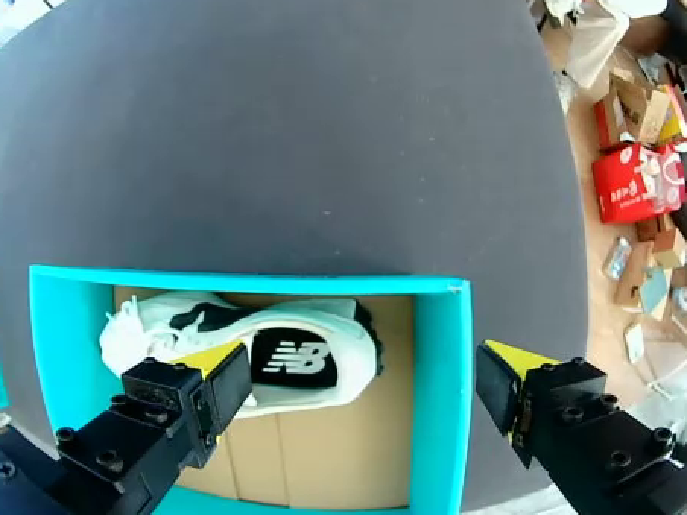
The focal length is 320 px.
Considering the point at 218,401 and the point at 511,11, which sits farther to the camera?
the point at 511,11

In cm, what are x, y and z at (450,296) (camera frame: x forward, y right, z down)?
(20.9, 7.2, 2.8)

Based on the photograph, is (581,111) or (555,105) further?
(581,111)

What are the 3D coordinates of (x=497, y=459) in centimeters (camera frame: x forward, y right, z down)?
(31.5, 18.7, 26.4)

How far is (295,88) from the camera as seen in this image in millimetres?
341

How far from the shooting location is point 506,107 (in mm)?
339

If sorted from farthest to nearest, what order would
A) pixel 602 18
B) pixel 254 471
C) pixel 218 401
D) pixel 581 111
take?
pixel 581 111 > pixel 602 18 > pixel 254 471 > pixel 218 401

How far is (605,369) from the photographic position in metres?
1.06

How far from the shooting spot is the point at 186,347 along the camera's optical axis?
236 millimetres

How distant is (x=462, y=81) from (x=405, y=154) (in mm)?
135

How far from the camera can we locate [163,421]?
5.9 cm

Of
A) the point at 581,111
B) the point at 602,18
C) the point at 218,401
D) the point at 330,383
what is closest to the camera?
the point at 218,401

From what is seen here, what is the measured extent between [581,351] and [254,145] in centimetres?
48.2

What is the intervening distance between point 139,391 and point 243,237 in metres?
0.28

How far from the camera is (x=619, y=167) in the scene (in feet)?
2.95

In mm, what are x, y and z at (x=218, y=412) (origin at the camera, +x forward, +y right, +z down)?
(84, -38, 47)

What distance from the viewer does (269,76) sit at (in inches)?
13.46

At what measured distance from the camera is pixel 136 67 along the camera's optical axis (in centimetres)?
34.6

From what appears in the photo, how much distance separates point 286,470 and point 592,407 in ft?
1.17

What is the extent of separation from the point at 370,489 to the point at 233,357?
1.096 feet

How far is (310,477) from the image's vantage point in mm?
313

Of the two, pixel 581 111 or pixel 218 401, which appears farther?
pixel 581 111
